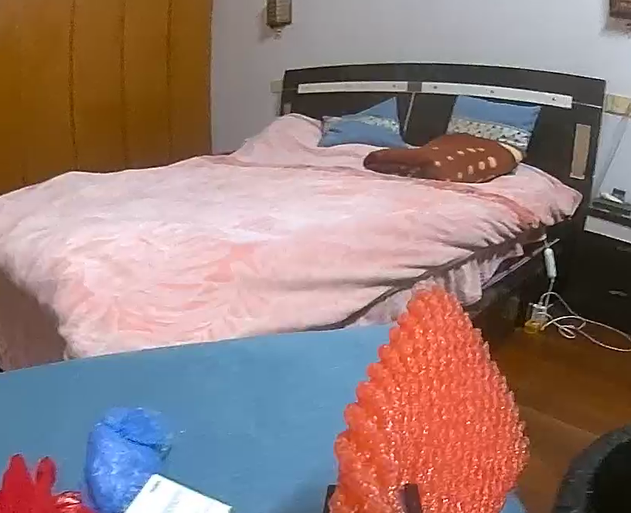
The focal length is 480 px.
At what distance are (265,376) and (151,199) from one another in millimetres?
965

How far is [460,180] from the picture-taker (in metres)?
1.593

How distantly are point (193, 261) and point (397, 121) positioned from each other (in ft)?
6.298

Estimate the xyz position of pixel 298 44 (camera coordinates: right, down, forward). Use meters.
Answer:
(-0.144, -1.404, 2.896)

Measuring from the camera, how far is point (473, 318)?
1.181 m

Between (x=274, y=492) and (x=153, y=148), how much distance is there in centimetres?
335.6

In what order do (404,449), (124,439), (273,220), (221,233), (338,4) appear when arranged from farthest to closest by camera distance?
(338,4), (273,220), (221,233), (124,439), (404,449)

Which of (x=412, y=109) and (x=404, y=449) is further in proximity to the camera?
(x=412, y=109)

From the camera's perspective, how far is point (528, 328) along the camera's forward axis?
5.264 feet

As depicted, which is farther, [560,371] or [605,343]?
[605,343]

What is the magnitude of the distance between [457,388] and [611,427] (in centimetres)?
121.6

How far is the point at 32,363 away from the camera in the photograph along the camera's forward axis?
0.879 metres

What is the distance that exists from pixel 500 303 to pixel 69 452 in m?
1.263

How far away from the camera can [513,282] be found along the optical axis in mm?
1364

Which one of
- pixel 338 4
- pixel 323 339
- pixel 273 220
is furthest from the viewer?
pixel 338 4

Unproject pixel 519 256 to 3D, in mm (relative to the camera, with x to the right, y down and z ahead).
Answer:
(645, -21, 1427)

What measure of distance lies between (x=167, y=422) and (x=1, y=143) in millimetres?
2882

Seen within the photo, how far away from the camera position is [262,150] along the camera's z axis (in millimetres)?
2470

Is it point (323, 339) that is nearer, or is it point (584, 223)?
point (323, 339)

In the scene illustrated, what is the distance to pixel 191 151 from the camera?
353.7 centimetres

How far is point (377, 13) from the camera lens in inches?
97.25

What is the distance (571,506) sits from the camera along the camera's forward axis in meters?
0.233

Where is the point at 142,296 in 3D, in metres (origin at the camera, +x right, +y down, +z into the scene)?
(-0.242, 0.046, 0.636)
